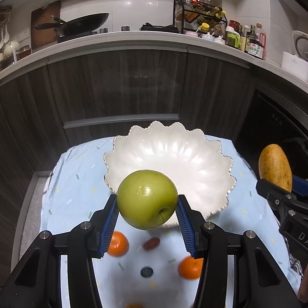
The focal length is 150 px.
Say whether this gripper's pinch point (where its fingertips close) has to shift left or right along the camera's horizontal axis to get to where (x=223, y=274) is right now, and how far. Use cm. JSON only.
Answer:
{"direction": "right", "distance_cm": 3.4}

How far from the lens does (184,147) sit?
1.300 ft

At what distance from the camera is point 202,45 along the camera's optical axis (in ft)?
1.469

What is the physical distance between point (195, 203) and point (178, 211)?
212mm

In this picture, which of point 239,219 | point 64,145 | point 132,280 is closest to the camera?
point 132,280

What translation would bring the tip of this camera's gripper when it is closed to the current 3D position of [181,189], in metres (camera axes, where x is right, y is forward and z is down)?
(0.070, 0.193, 0.039)

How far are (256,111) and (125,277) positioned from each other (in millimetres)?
842

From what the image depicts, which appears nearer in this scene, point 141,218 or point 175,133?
point 141,218

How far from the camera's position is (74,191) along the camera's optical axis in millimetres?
291

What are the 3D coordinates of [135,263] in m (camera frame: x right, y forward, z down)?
(-0.029, 0.199, 0.190)

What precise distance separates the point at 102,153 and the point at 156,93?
14.82 inches

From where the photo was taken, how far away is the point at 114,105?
2.007 feet

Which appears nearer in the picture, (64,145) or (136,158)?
(136,158)

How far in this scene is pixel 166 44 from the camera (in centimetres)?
45.5

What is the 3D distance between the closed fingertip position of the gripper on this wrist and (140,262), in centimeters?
16.5

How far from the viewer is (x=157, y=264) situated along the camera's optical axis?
0.656ft

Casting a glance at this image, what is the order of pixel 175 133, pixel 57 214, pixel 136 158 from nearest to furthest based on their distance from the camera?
pixel 57 214
pixel 136 158
pixel 175 133

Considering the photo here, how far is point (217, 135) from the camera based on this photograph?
32.53 inches

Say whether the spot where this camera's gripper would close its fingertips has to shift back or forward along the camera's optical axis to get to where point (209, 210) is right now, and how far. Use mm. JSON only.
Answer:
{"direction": "forward", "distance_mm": 114}

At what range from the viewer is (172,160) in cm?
38.3

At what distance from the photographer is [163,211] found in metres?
0.099

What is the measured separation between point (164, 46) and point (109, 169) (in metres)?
0.509

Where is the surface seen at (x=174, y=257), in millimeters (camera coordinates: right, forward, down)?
(40, 211, 183)

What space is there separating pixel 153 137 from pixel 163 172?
100 millimetres

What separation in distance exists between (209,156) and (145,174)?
29.5 centimetres

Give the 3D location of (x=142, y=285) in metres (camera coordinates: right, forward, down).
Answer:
(-0.016, 0.167, 0.219)

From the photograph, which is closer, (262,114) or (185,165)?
(185,165)
